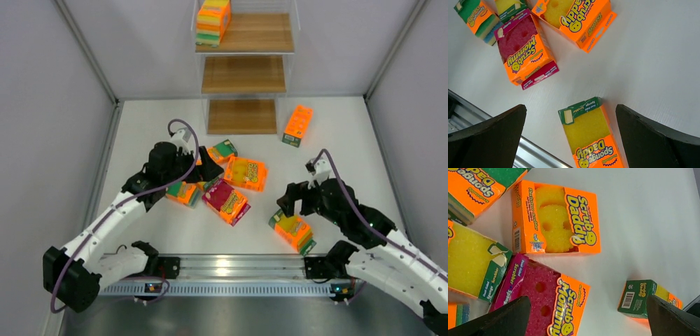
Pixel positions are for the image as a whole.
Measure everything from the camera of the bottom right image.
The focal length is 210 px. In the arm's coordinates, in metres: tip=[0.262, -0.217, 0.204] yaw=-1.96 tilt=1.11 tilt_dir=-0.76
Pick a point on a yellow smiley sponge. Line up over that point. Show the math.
Yellow smiley sponge: pixel (554, 219)
Spot straight below the gripper: (513, 300)
Gap right in the image ≈ 0.045 m
Gap up in the image ≈ 0.120 m
Image right, in the arm's axes = (cos(yaw), sin(yaw)) = (cos(-1.96), sin(-1.96)) = (-0.379, -0.925)
Image up, in the arm's axes = (-sin(yaw), cos(yaw)) = (0.925, -0.379)
Move = gap right · image right + gap up · image up = 0.045 · (-0.379, -0.925) + 0.120 · (0.925, -0.379) = (0.094, -0.087) m
Target = tip + move = (0.262, -0.217) + (0.094, -0.087) = (0.356, -0.304) m
Distance to move = √(0.094² + (-0.087)²) = 0.128 m
Already lined up (within 0.02 m)? 0.128 ≥ 0.02, so no
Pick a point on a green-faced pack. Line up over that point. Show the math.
Green-faced pack: pixel (473, 177)
Spot straight below the gripper: (513, 300)
Gap right in the image ≈ -0.068 m
Gap up in the image ≈ 0.142 m
Image right, in the arm's axes = (cos(yaw), sin(yaw)) = (cos(-1.96), sin(-1.96)) = (-0.379, -0.925)
Image up, in the arm's axes = (-sin(yaw), cos(yaw)) = (0.925, -0.379)
Move = gap right · image right + gap up · image up = -0.068 · (-0.379, -0.925) + 0.142 · (0.925, -0.379) = (0.157, 0.009) m
Target = tip + move = (0.262, -0.217) + (0.157, 0.009) = (0.419, -0.208) m
Distance to move = √(0.157² + 0.009²) = 0.157 m
Already lined up (within 0.02 m)? 0.157 ≥ 0.02, so no
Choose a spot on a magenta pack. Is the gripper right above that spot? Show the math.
Magenta pack: pixel (544, 308)
Spot straight below the gripper: (513, 300)
Gap right in the image ≈ 0.033 m
Gap up in the image ≈ -0.012 m
Image right, in the arm's axes = (cos(yaw), sin(yaw)) = (cos(-1.96), sin(-1.96)) = (-0.379, -0.925)
Image up, in the arm's axes = (-sin(yaw), cos(yaw)) = (0.925, -0.379)
Move = gap right · image right + gap up · image up = 0.033 · (-0.379, -0.925) + (-0.012) · (0.925, -0.379) = (-0.024, -0.026) m
Target = tip + move = (0.262, -0.217) + (-0.024, -0.026) = (0.238, -0.243) m
Distance to move = √((-0.024)² + (-0.026)²) = 0.035 m
Lined up (within 0.02 m)? 0.035 ≥ 0.02, so no
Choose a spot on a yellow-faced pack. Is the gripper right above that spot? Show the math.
Yellow-faced pack: pixel (455, 255)
Spot straight below the gripper: (513, 300)
Gap right in the image ≈ -0.080 m
Gap up in the image ≈ 0.049 m
Image right, in the arm's axes = (cos(yaw), sin(yaw)) = (cos(-1.96), sin(-1.96)) = (-0.379, -0.925)
Image up, in the arm's axes = (-sin(yaw), cos(yaw)) = (0.925, -0.379)
Move = gap right · image right + gap up · image up = -0.080 · (-0.379, -0.925) + 0.049 · (0.925, -0.379) = (0.076, 0.055) m
Target = tip + move = (0.262, -0.217) + (0.076, 0.055) = (0.338, -0.162) m
Distance to move = √(0.076² + 0.055²) = 0.094 m
Lined up (within 0.02 m)? 0.094 ≥ 0.02, so no
